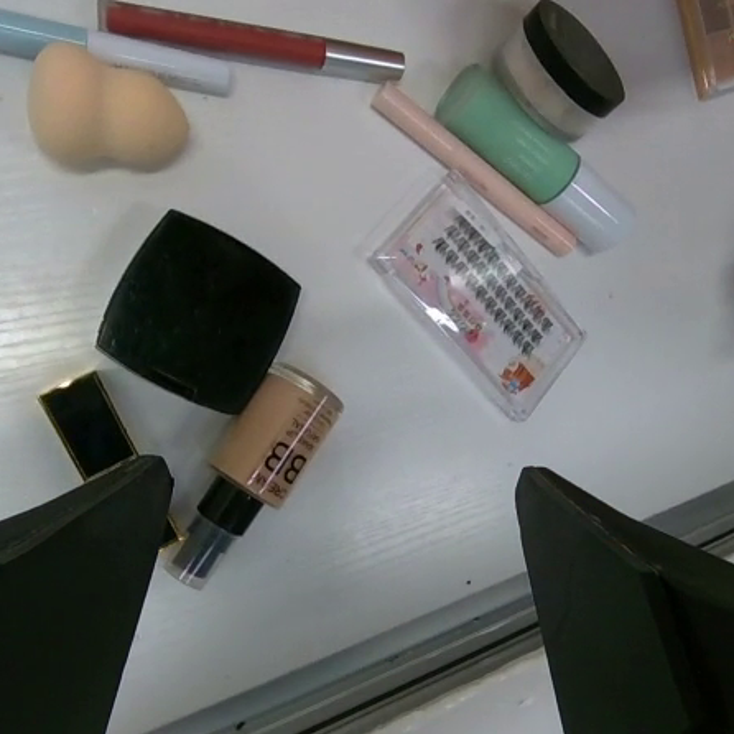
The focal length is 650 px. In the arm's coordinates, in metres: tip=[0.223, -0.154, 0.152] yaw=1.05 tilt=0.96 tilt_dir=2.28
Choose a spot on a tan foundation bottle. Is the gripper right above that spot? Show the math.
Tan foundation bottle: pixel (270, 455)
Where the gripper would land: (220, 440)
Gap right in the image ~ 0.017 m
Gap up in the image ~ -0.005 m
Image right, in the arm's axes = (cos(yaw), sin(yaw)) = (cos(1.05), sin(1.05)) = (0.498, 0.867)
Image up, in the arm's axes = (-sin(yaw), cos(yaw)) = (-0.867, 0.498)
Move = gap right * image right + gap up * image up = 0.017 * (0.498, 0.867) + (-0.005) * (-0.867, 0.498) = (0.013, 0.012) m
Target = tip + move = (0.223, -0.154) + (0.013, 0.012) = (0.236, -0.142) m
Length of the move = sqrt(0.013**2 + 0.012**2) = 0.018 m
Lined up (within 0.02 m)? 0.018 < 0.02, so yes
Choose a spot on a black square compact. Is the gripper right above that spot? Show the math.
Black square compact: pixel (198, 310)
Where the gripper would land: (220, 440)
Gap right in the image ~ -0.010 m
Gap up in the image ~ 0.052 m
Image right, in the arm's axes = (cos(yaw), sin(yaw)) = (cos(1.05), sin(1.05)) = (0.498, 0.867)
Image up, in the arm's axes = (-sin(yaw), cos(yaw)) = (-0.867, 0.498)
Move = gap right * image right + gap up * image up = -0.010 * (0.498, 0.867) + 0.052 * (-0.867, 0.498) = (-0.050, 0.017) m
Target = tip + move = (0.223, -0.154) + (-0.050, 0.017) = (0.173, -0.137) m
Length of the move = sqrt((-0.050)**2 + 0.017**2) = 0.053 m
Lined up (within 0.02 m)? 0.053 >= 0.02, so no
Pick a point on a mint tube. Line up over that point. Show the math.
Mint tube: pixel (515, 145)
Where the gripper would land: (220, 440)
Gap right in the image ~ 0.138 m
Gap up in the image ~ 0.139 m
Image right, in the arm's axes = (cos(yaw), sin(yaw)) = (cos(1.05), sin(1.05)) = (0.498, 0.867)
Image up, in the arm's axes = (-sin(yaw), cos(yaw)) = (-0.867, 0.498)
Move = gap right * image right + gap up * image up = 0.138 * (0.498, 0.867) + 0.139 * (-0.867, 0.498) = (-0.052, 0.189) m
Target = tip + move = (0.223, -0.154) + (-0.052, 0.189) = (0.171, 0.035) m
Length of the move = sqrt((-0.052)**2 + 0.189**2) = 0.196 m
Lined up before the move (within 0.02 m)? 0.196 >= 0.02, so no
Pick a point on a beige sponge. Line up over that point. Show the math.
Beige sponge: pixel (102, 112)
Where the gripper would land: (220, 440)
Gap right in the image ~ -0.047 m
Gap up in the image ~ 0.117 m
Image right, in the arm's axes = (cos(yaw), sin(yaw)) = (cos(1.05), sin(1.05)) = (0.498, 0.867)
Image up, in the arm's axes = (-sin(yaw), cos(yaw)) = (-0.867, 0.498)
Move = gap right * image right + gap up * image up = -0.047 * (0.498, 0.867) + 0.117 * (-0.867, 0.498) = (-0.125, 0.018) m
Target = tip + move = (0.223, -0.154) + (-0.125, 0.018) = (0.098, -0.136) m
Length of the move = sqrt((-0.125)**2 + 0.018**2) = 0.126 m
Lined up before the move (within 0.02 m)? 0.126 >= 0.02, so no
